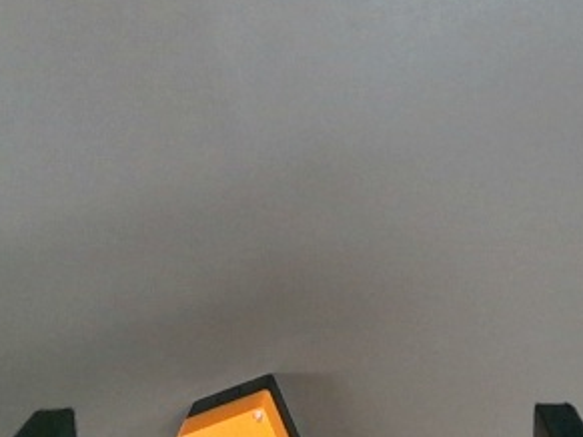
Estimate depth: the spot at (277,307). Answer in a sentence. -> Measured from the camera, the spot at (277,307) is 63.3 centimeters away.
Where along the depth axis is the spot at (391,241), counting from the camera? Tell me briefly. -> The spot at (391,241) sits 61.3 centimeters from the camera.
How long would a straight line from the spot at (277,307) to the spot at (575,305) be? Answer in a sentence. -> The distance from the spot at (277,307) to the spot at (575,305) is 23.8 centimeters.
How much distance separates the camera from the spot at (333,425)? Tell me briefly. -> The camera depth at the spot at (333,425) is 65.1 centimeters.
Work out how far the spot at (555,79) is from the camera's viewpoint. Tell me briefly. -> The depth of the spot at (555,79) is 57.3 centimeters.
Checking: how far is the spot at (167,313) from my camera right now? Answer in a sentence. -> The camera sees the spot at (167,313) at a depth of 64.3 centimeters.
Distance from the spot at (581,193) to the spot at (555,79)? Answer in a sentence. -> The real-world distance between the spot at (555,79) and the spot at (581,193) is approximately 9.2 centimeters.
